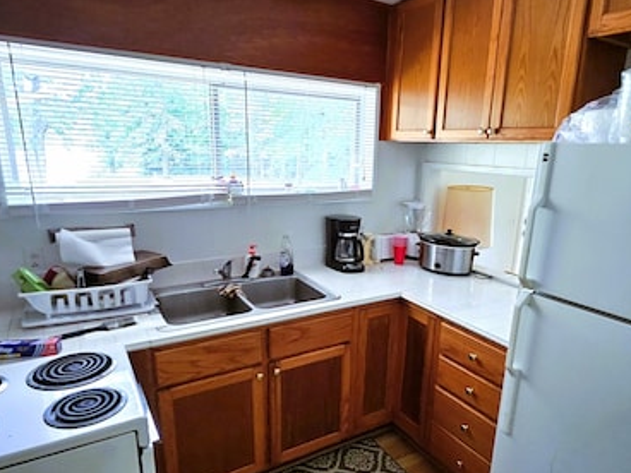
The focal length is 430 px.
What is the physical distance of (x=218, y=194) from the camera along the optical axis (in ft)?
7.06

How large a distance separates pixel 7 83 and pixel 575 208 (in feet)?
6.49

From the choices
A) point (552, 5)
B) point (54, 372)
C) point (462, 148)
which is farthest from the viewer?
point (462, 148)

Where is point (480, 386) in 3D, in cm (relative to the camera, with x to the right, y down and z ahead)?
(67, 60, 162)

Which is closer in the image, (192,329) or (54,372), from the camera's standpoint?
(54,372)

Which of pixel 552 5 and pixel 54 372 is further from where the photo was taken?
pixel 552 5

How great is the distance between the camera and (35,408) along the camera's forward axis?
3.62 feet

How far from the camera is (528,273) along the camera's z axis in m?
1.27

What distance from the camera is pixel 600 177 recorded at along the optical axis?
3.59 ft

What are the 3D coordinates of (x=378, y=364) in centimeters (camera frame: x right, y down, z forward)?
(32, 65, 209)

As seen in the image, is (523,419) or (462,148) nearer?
(523,419)

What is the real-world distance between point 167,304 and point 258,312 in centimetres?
50

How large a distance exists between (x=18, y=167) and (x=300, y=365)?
135 centimetres

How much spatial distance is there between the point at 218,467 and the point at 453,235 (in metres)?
1.65

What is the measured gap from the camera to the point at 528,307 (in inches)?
50.0

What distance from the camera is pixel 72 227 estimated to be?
1.89 m

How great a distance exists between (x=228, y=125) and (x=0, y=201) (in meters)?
0.95

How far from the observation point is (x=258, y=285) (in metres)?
2.20

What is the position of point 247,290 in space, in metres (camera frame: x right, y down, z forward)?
(-0.32, 0.28, 2.17)

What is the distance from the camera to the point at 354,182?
2.53 m

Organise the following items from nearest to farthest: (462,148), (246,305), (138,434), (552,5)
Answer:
(138,434) → (552,5) → (246,305) → (462,148)

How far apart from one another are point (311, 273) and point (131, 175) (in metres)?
0.96

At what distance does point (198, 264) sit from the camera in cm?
215
